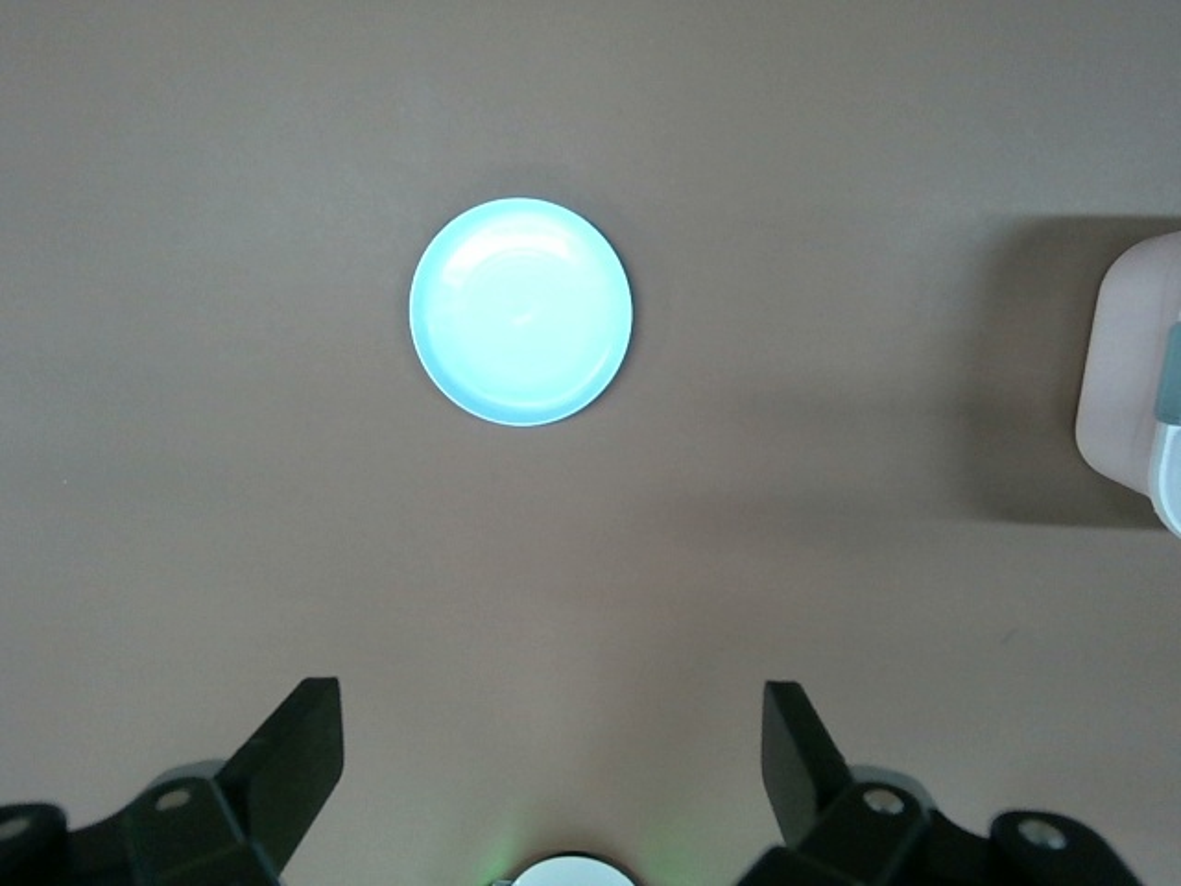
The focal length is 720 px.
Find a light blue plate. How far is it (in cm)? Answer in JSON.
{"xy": [519, 294], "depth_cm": 59.7}
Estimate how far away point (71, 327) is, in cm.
63.2
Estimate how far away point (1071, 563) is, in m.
0.624
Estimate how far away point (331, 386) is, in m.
0.630
